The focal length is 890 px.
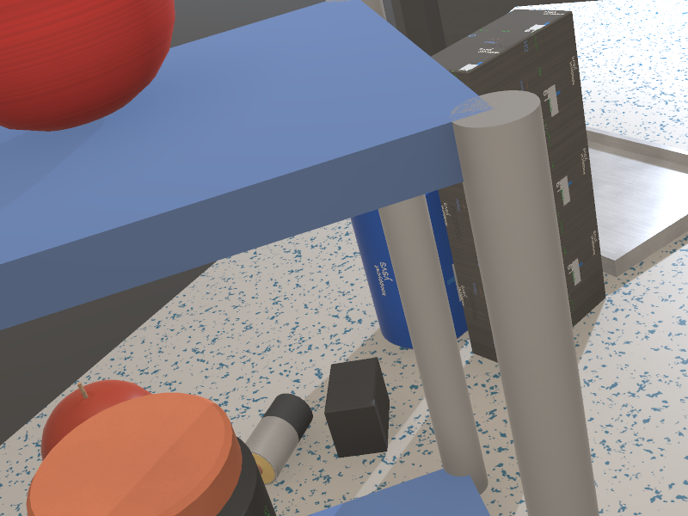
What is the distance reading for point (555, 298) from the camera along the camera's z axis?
22.6 centimetres

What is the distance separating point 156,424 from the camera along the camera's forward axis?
1.003ft

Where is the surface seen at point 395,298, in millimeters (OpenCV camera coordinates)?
(32, 26, 559)

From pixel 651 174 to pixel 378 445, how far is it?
34.5 cm

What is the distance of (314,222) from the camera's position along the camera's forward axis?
8.40 inches

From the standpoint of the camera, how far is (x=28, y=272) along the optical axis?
20.4 centimetres

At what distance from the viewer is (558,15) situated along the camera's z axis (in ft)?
1.598

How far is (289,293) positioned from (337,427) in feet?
0.663

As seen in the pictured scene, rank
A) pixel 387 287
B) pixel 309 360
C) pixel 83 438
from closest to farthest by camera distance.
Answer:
1. pixel 83 438
2. pixel 387 287
3. pixel 309 360

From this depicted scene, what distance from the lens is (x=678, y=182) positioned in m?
0.682

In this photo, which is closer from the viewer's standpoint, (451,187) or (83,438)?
(83,438)

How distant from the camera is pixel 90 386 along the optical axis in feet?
1.689

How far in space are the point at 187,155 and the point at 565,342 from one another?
0.362ft

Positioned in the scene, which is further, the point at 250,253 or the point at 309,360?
the point at 250,253

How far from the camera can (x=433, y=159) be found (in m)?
0.213

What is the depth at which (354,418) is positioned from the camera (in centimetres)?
49.5

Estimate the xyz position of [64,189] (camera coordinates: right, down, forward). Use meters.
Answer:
(-0.073, -0.018, 0.234)

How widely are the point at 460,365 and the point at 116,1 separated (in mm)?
249

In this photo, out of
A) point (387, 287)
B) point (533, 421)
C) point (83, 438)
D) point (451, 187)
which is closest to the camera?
point (533, 421)

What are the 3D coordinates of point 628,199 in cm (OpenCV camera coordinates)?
(21.6, -4.4, 67.8)

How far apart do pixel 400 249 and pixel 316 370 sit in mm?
219

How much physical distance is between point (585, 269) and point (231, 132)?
0.367m
